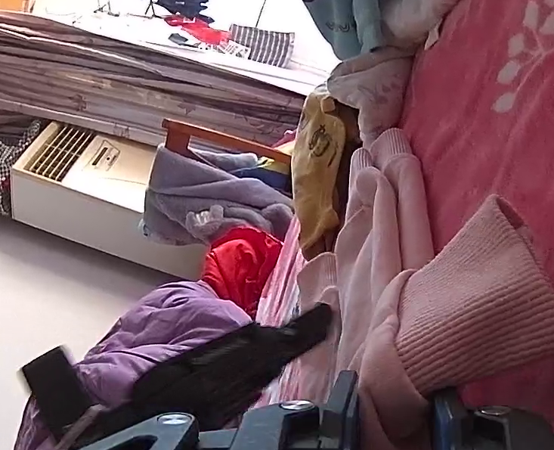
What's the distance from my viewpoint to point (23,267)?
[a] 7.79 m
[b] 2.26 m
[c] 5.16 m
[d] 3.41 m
b
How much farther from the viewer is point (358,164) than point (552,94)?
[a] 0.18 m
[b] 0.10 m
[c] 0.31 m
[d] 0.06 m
a
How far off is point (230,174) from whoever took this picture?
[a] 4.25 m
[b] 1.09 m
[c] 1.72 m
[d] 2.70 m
c
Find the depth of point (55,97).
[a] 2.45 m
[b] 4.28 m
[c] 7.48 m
a
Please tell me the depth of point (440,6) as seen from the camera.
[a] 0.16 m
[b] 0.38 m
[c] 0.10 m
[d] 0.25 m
b
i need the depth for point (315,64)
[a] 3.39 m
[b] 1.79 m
a
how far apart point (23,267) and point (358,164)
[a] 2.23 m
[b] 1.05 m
a
